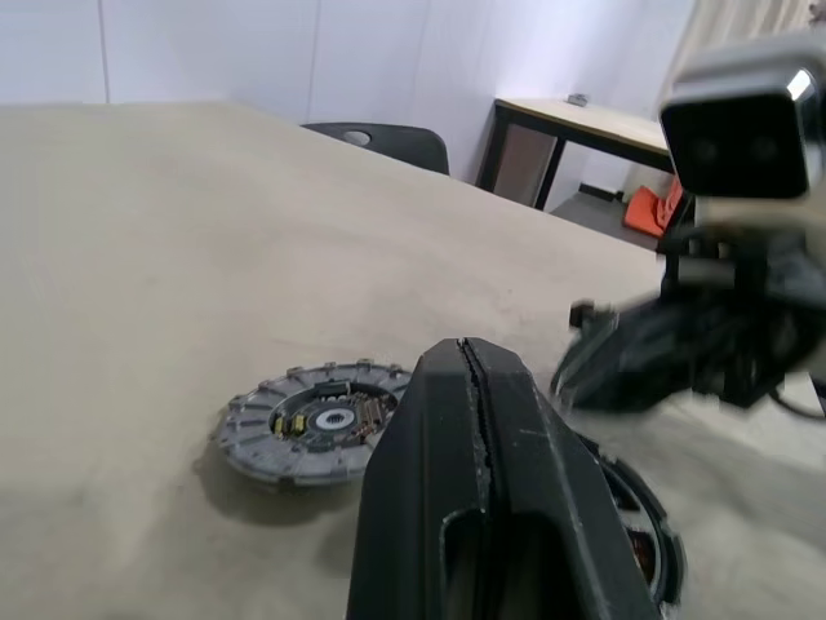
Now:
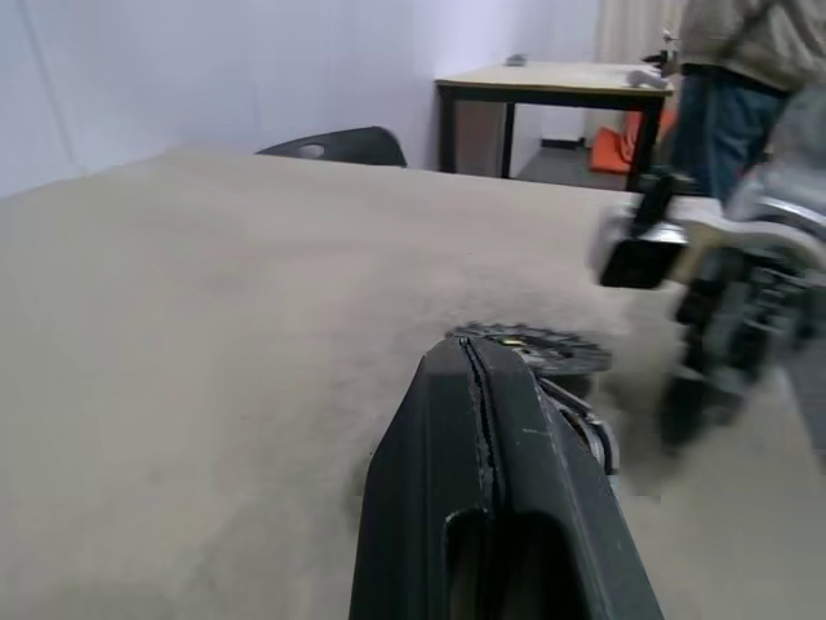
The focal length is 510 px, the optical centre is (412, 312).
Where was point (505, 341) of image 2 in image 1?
hidden
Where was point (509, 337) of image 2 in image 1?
hidden
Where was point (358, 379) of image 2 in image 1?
hidden
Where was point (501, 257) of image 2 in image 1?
[542, 301]
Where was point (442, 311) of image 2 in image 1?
hidden
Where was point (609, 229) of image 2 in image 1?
moved
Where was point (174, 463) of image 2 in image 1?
[115, 469]
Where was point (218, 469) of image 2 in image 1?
[167, 492]
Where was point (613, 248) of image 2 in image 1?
moved
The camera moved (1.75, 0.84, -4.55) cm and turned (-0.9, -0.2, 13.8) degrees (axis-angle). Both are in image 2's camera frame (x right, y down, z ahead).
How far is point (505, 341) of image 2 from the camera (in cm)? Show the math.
Match in image 1: hidden, so can't triangulate
Depth by eye ≈ 24.5 cm
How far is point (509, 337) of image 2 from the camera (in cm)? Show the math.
Match in image 1: hidden, so can't triangulate
Depth by eye ≈ 24.8 cm
